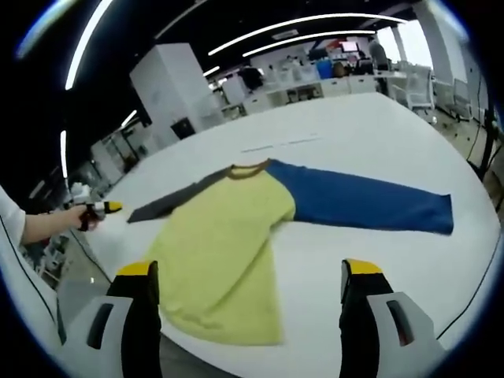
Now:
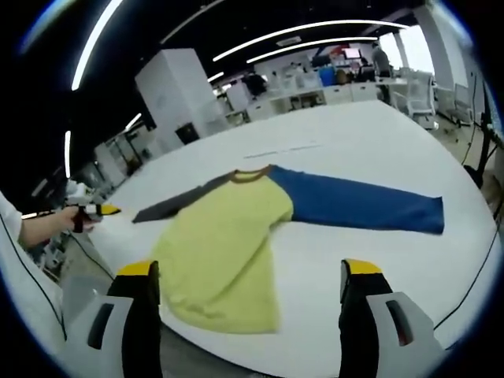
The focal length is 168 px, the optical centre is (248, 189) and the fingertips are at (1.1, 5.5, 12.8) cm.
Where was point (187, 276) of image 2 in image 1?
[183, 281]
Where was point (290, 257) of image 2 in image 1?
[294, 261]
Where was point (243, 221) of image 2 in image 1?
[241, 221]
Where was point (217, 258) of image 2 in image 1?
[214, 262]
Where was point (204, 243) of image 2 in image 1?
[200, 245]
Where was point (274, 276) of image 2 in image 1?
[276, 283]
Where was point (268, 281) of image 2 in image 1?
[270, 288]
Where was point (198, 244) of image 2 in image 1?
[194, 246]
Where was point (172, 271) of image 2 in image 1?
[168, 276]
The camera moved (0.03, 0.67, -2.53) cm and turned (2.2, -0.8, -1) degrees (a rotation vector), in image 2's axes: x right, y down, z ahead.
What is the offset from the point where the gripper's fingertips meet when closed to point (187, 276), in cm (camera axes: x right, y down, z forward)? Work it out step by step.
In image 1: (183, 281)
Lens distortion: too large to triangulate
Estimated depth: about 26.0 cm
Right of the camera: about -11.2 cm
Down from the camera: about 15.8 cm
From the fingertips = (right, down, depth) - fingertips = (-11.2, 15.8, 26.0) - (1.1, 5.5, 12.8) = (-12.3, 10.3, 13.2) cm
Between the fingers? no
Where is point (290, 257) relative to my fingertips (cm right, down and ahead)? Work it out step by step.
In image 1: (294, 261)
Lens distortion: small
Corrected for the turn = (294, 261) rotated by (-2.2, 0.8, 1) degrees = (296, 270)
Shift in y = 270 - 257 = 13 px
Pixels from centre = 270 - 189 = 81 px
Depth = (focal length * move down - pixels from centre * move ahead) / shift = (168 * 0.67 - 81 * (-2.53)) / 13 = (112.56 - (-204.93)) / 13 = 317.49 / 13 = 24.4 cm
Right of the camera: about 6.7 cm
Down from the camera: about 10.9 cm
From the fingertips = (right, down, depth) - fingertips = (6.7, 10.9, 24.4) - (1.1, 5.5, 12.8) = (5.6, 5.4, 11.6) cm
Between the fingers? no
